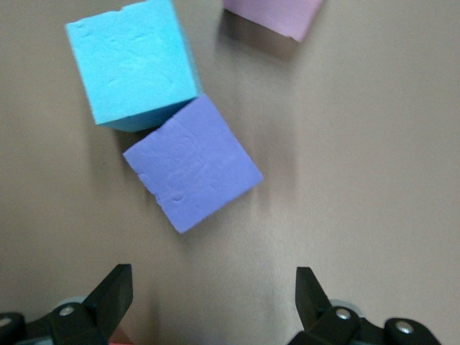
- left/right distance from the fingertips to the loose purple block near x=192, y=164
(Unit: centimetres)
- left by 1.2 cm
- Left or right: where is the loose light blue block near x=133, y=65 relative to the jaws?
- left
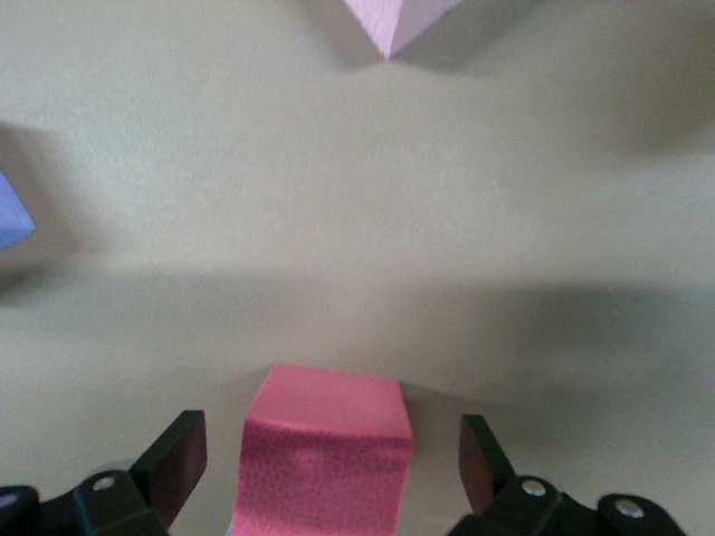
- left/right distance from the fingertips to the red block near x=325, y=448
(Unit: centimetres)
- left by 0.2 cm
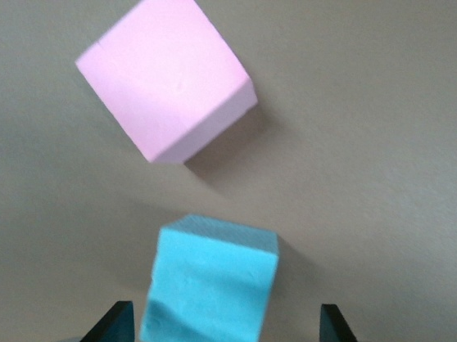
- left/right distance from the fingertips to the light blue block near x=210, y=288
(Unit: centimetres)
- left by 0.8 cm
